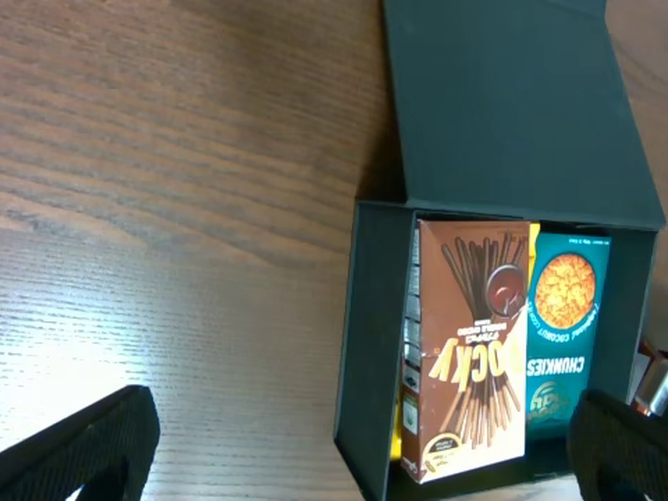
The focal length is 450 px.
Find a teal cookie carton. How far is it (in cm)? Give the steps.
Location: (571, 255)
Edges: (545, 437), (574, 236)
Apparent size = sqrt((574 - 545)^2 + (437 - 236)^2) = 203 px
Actual size ≈ 15.8 cm
Distance = focal length * actual size / apparent size = 450 * 15.8 / 203 = 35.0 cm
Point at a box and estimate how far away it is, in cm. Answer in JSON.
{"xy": [525, 152], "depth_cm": 28.0}
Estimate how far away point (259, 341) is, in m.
0.30
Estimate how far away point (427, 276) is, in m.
0.25
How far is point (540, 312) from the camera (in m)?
0.33
